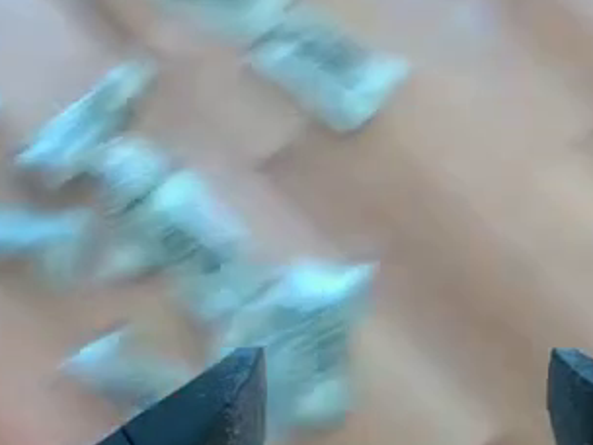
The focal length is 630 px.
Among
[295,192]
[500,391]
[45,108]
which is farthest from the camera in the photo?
[45,108]

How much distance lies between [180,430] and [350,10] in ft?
0.816

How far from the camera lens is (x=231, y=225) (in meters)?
0.265

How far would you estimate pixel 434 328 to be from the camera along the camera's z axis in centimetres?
24.4

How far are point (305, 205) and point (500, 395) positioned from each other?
10.9cm

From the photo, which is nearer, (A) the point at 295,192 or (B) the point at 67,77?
(A) the point at 295,192

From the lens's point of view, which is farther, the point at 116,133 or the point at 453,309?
the point at 116,133

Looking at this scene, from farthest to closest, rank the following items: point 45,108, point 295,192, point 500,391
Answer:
1. point 45,108
2. point 295,192
3. point 500,391

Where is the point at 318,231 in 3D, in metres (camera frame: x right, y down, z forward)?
(0.010, 0.004, 0.261)

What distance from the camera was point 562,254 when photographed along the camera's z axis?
0.812 feet

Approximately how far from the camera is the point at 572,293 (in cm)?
24.3

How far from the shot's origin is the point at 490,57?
27.7cm

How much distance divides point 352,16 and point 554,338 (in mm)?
165

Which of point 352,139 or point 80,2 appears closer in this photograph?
point 352,139

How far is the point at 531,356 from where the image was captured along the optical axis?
237mm

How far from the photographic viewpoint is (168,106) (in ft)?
0.932

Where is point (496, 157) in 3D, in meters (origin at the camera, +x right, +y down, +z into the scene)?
(0.085, -0.027, 0.263)

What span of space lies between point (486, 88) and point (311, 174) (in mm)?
85

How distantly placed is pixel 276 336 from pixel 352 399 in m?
0.038

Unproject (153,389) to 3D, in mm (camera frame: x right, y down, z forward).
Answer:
(-55, 64, 246)

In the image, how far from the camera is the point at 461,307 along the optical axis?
0.246 metres

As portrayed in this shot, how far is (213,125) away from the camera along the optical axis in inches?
11.00

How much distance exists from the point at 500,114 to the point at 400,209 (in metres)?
0.061
